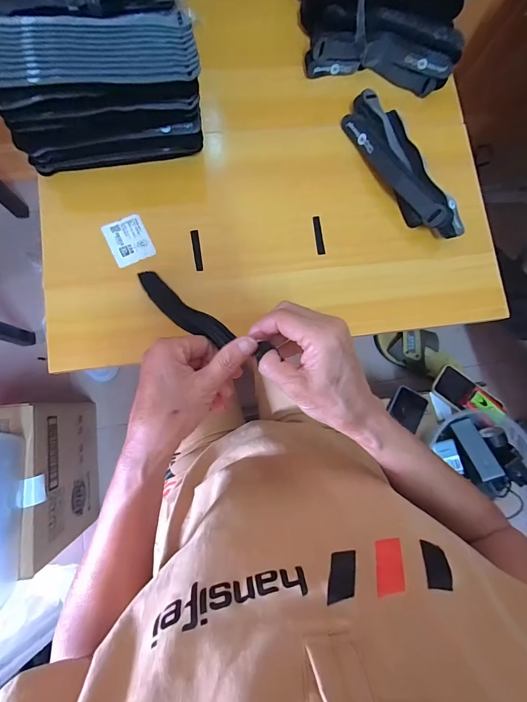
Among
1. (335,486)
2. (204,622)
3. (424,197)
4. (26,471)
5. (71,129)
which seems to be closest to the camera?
(204,622)

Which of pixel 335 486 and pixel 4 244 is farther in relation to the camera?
pixel 4 244

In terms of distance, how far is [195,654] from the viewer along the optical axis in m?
0.177

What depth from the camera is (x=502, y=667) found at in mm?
152

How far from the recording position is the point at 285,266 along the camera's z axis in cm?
46.0

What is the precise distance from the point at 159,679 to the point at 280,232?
1.469ft

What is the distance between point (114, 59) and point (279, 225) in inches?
9.63

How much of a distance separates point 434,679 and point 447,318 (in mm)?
423

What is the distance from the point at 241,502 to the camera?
284mm

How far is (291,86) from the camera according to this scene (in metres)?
0.621

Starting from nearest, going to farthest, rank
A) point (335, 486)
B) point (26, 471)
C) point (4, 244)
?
point (335, 486)
point (26, 471)
point (4, 244)

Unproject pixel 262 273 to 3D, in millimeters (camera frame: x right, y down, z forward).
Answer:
(-2, -103, 455)

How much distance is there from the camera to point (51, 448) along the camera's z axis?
0.640 m

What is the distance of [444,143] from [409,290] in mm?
247

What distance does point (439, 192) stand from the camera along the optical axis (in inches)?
17.38

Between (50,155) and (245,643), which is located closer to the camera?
(245,643)

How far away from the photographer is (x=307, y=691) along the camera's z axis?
5.79 inches

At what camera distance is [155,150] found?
0.428m

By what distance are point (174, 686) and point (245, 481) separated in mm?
162

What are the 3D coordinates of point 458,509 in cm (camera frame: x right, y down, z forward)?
(16.5, 13.4, 28.9)

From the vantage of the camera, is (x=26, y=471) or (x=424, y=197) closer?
(x=424, y=197)

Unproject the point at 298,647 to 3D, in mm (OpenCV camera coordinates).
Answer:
(17, 142, 164)

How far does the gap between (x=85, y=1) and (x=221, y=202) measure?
0.800 ft
